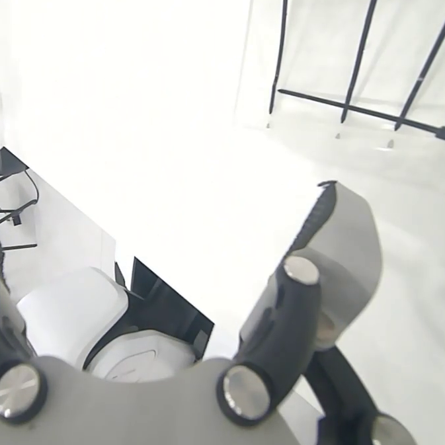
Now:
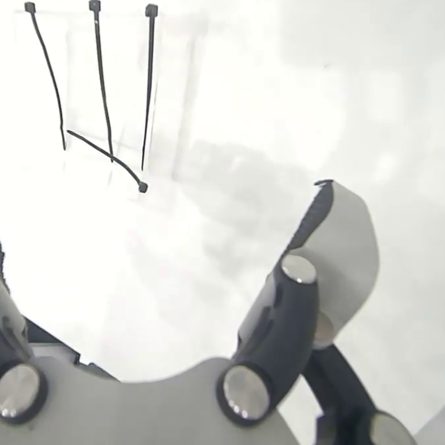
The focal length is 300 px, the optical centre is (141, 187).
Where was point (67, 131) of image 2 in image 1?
[278, 90]
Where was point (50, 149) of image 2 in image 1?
[253, 112]
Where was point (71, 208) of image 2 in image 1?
[270, 180]
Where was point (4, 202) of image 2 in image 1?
[184, 174]
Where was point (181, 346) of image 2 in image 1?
[425, 369]
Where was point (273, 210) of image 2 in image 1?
out of view
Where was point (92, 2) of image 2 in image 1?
out of view
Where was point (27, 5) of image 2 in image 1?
out of view
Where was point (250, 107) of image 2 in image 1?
out of view
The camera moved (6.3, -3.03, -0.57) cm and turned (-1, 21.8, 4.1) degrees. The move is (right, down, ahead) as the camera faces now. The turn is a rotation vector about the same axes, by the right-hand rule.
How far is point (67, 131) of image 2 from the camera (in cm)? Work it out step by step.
Match in image 1: (278, 90)
Lens distortion: small
With the camera's turn undone = (278, 90) rotated by (1, -21.8, -4.1) degrees = (149, 88)
Disparity in x = 149 - 67 = 82 px
Pixels from centre = 149 - 141 = 8 px
Depth = (focal length * move right - pixels from centre * move ahead) / disparity = (300 * 6.3 - 8 * (-0.57)) / 82 = (1890 - (-4.56)) / 82 = 1894.56 / 82 = 23.1 cm
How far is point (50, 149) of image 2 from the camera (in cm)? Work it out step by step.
Match in image 1: (253, 112)
Lens distortion: small
With the camera's turn undone = (253, 112) rotated by (1, -21.8, -4.1) degrees = (129, 108)
Disparity in x = 129 - 50 = 79 px
Pixels from centre = 129 - 141 = -12 px
Depth = (focal length * move right - pixels from centre * move ahead) / disparity = (300 * 6.3 - (-12) * (-0.57)) / 79 = (1890 - 6.84) / 79 = 1883.16 / 79 = 23.8 cm
